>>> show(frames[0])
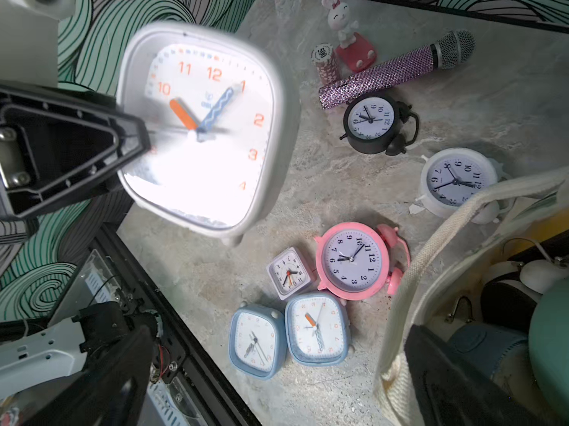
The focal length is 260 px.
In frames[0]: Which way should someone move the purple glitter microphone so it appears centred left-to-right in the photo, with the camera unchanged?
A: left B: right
A: left
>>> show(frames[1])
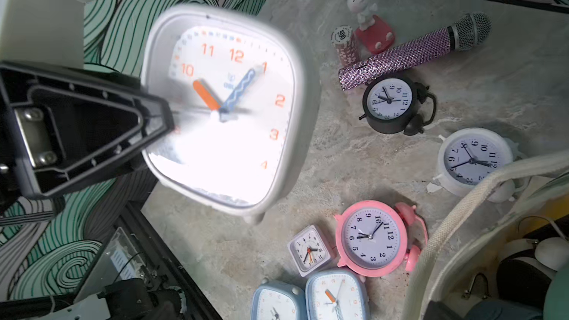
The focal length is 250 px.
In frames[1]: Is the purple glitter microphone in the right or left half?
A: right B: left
A: right
